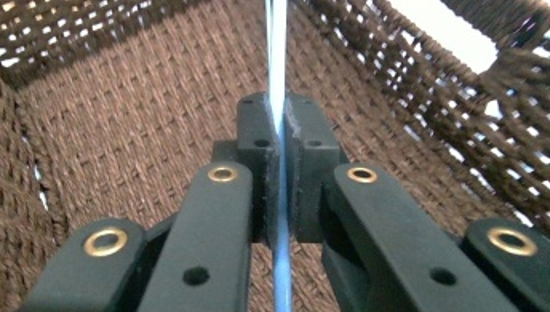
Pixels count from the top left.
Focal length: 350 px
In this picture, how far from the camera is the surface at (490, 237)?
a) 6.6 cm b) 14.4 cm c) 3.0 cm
a) 6.6 cm
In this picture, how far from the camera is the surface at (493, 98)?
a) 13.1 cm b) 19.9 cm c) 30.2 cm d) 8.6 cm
b) 19.9 cm
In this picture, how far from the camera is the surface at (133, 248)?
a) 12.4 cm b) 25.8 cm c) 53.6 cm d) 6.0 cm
d) 6.0 cm
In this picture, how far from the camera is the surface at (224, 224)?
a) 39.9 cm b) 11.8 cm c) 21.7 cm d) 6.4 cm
d) 6.4 cm
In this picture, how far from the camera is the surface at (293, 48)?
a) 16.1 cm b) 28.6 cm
b) 28.6 cm
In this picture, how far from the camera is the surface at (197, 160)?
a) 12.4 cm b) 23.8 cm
b) 23.8 cm
